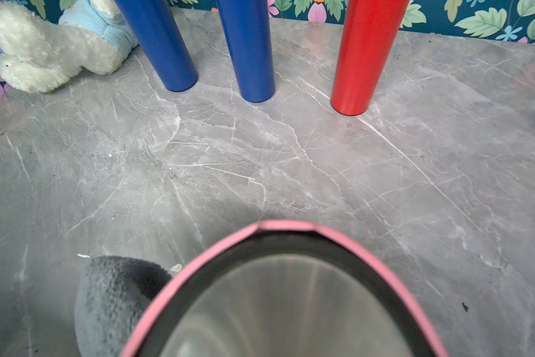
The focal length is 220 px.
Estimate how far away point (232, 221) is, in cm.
28.5
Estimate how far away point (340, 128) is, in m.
0.344
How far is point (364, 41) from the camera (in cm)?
24.2
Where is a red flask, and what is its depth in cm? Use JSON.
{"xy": [365, 47], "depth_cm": 24.6}
